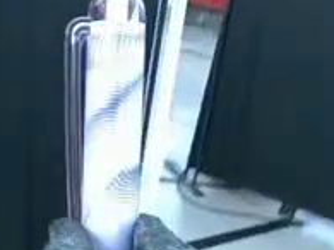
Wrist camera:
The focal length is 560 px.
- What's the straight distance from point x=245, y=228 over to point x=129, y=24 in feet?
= 8.3
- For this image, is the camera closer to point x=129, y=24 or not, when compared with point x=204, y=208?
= Yes.
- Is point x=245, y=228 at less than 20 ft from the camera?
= Yes.
